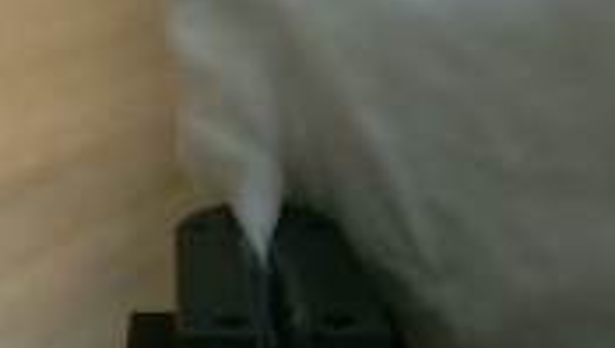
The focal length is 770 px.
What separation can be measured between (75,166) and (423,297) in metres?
0.086

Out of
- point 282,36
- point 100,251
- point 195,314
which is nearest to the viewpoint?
point 195,314

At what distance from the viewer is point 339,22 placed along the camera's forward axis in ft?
0.329

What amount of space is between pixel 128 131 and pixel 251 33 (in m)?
0.061

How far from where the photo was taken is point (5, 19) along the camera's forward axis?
0.173 meters

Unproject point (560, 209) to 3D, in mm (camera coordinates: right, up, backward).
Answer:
(34, -5, -113)

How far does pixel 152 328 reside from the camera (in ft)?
0.306

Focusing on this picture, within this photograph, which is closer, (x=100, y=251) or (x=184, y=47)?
(x=184, y=47)

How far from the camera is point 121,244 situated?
149mm

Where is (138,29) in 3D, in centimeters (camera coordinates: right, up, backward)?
(-4.0, 3.4, -18.0)

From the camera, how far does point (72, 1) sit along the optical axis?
18.0 cm

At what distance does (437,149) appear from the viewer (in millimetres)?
98

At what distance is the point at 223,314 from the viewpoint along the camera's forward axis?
8.3 centimetres

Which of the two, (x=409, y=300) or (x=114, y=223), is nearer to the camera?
(x=409, y=300)

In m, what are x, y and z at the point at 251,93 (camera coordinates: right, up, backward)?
(-0.009, 0.012, -0.113)

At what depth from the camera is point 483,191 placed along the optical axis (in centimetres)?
9.6

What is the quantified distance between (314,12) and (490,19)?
2.1cm

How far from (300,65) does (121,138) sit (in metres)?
0.070

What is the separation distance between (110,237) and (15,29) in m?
0.059

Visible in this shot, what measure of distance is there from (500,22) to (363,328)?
0.135 ft

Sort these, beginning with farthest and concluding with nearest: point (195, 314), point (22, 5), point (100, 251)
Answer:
point (22, 5)
point (100, 251)
point (195, 314)

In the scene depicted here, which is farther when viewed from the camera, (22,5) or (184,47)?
(22,5)

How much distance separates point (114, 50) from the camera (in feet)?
0.574
